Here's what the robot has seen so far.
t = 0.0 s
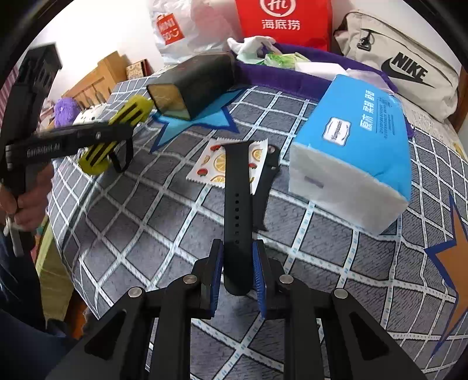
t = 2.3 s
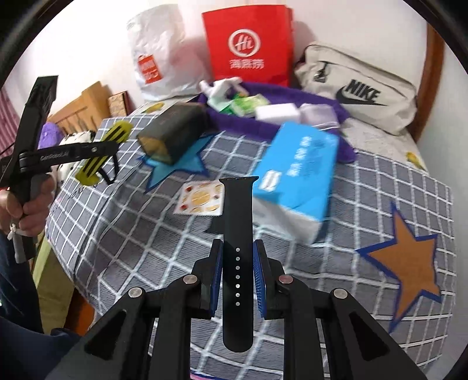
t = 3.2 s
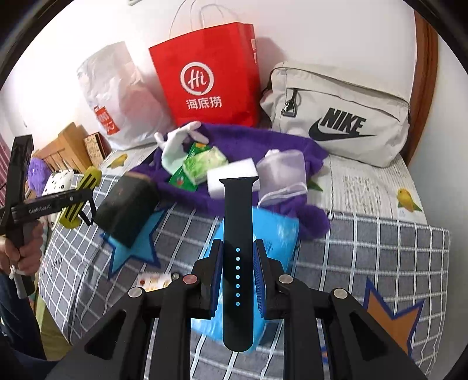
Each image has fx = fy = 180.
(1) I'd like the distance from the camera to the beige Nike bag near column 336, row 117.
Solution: The beige Nike bag near column 336, row 117 sits about 285 millimetres away.
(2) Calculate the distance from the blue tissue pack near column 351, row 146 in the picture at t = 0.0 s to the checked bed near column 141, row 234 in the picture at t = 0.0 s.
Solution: Close to 180 millimetres.
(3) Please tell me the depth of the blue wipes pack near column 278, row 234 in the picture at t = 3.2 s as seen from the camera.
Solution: Depth: 187 millimetres.
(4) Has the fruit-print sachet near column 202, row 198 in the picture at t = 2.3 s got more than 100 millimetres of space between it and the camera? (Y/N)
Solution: Y
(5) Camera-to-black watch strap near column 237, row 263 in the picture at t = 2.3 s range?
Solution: It's 113 millimetres away.
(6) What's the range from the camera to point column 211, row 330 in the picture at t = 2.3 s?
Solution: Point column 211, row 330 in the picture at t = 2.3 s sits about 146 millimetres away.
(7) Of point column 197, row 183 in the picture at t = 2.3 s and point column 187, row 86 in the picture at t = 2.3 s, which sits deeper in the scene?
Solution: I'd go with point column 187, row 86 in the picture at t = 2.3 s.
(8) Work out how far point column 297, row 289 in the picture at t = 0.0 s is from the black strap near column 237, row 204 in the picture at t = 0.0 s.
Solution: approx 82 millimetres
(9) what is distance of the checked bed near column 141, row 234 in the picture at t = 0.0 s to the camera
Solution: About 147 millimetres.
